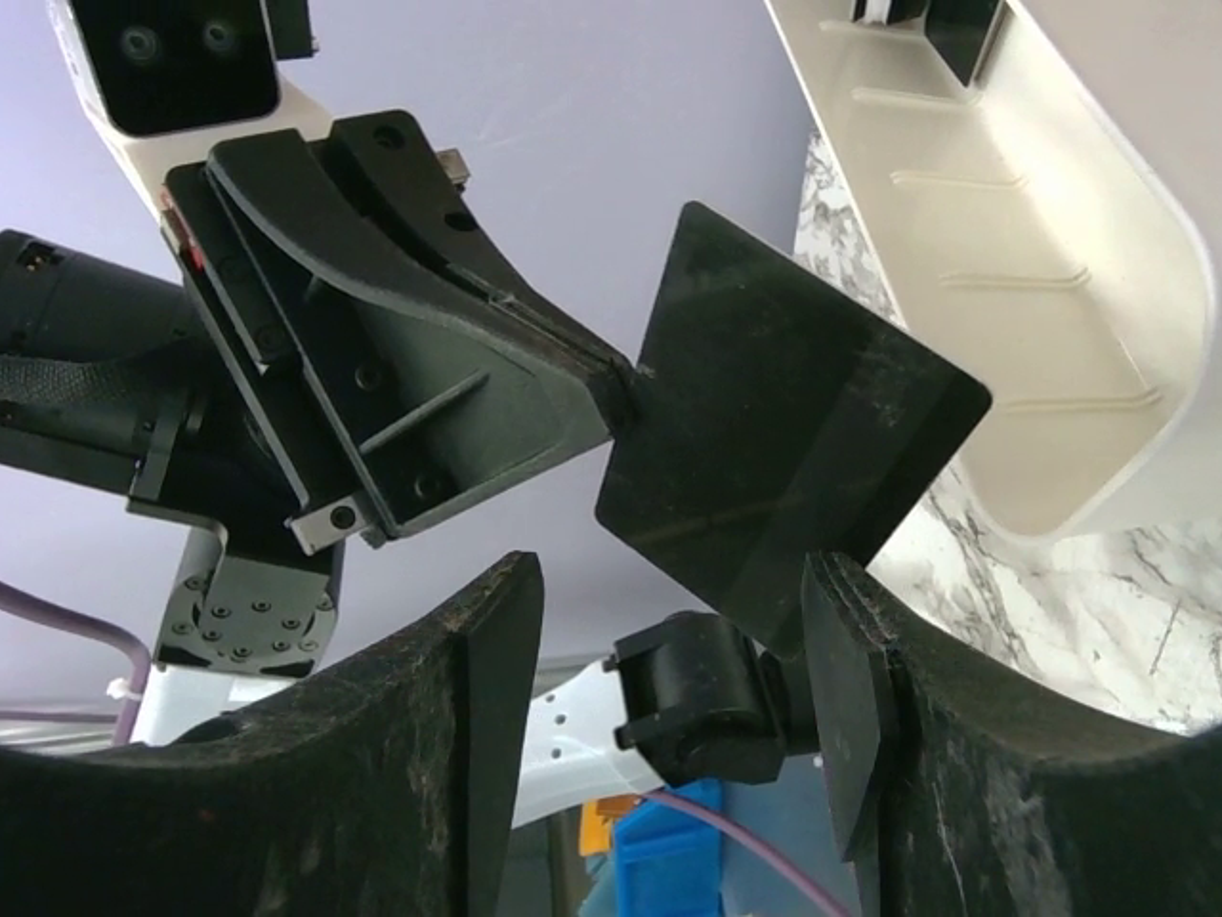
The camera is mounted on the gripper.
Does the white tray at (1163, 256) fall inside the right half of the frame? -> yes
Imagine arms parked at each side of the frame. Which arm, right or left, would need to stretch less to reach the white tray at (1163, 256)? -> right
